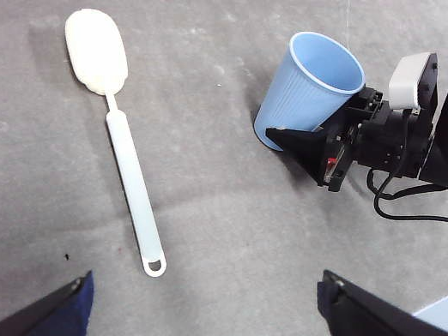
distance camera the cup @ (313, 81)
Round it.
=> About 35 centimeters.
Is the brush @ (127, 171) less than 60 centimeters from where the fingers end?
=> Yes.
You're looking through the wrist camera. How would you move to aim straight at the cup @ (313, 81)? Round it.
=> Right by 9 centimeters, up by 5 centimeters.
